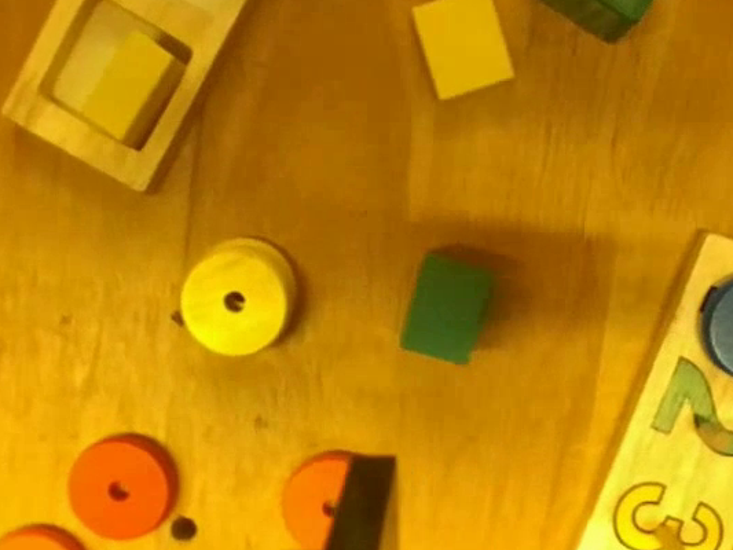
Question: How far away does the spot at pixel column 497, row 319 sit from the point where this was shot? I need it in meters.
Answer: The spot at pixel column 497, row 319 sits about 0.366 m away.

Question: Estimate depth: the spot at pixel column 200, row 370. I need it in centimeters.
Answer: Depth: 37.4 cm.

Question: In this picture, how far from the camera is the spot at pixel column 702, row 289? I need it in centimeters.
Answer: Looks like 34.9 cm.

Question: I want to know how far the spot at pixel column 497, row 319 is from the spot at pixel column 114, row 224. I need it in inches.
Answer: That's roughly 5.5 in.

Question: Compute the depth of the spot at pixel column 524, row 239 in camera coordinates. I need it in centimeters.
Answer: Maybe 36.4 cm.

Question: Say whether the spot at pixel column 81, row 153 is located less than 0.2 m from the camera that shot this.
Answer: no

